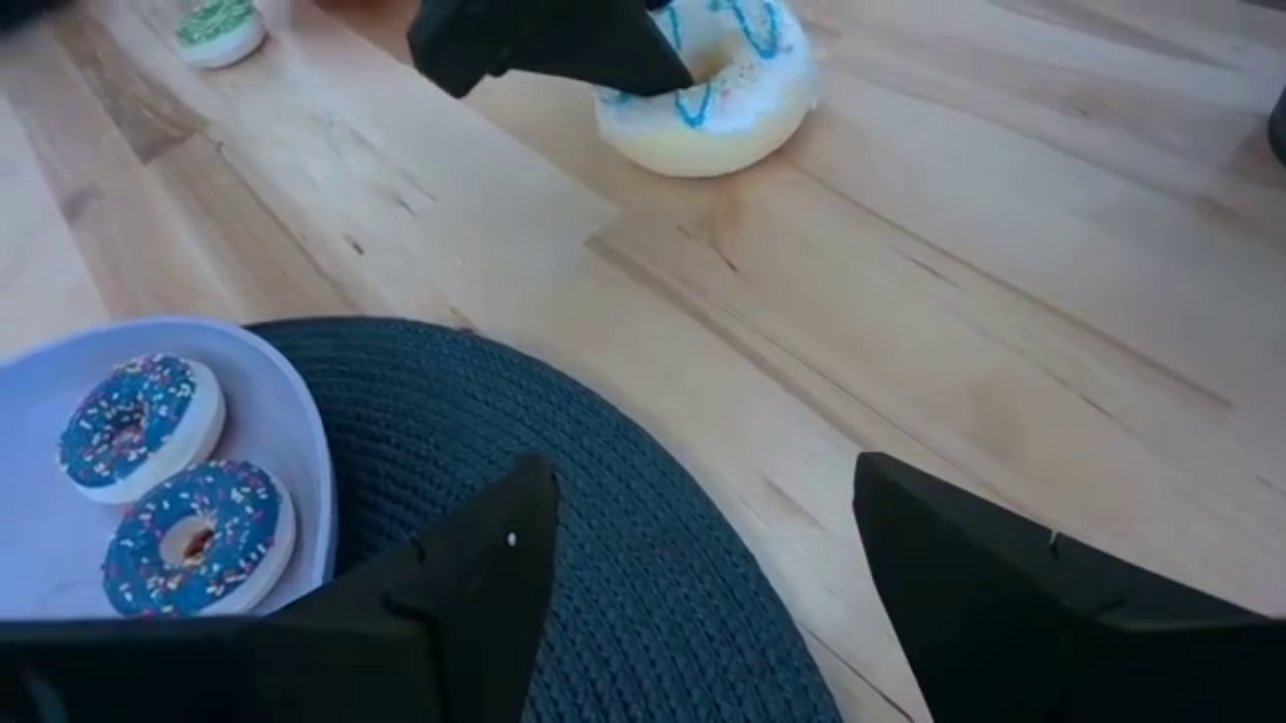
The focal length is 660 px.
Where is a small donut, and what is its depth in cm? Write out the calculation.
Location: (203, 543)
Endpoints: (113, 538), (294, 538)
Span in the image = 294 − 113 = 181 px
Physical span ≈ 4.8 cm
Distance from the camera = focal length × physical span ÷ span in the image = 660 × 4.8 ÷ 181 = 17.5 cm
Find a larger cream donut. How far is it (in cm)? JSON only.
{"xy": [698, 131], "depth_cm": 22.8}
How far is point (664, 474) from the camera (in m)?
0.179
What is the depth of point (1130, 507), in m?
0.154
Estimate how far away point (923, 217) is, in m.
0.214
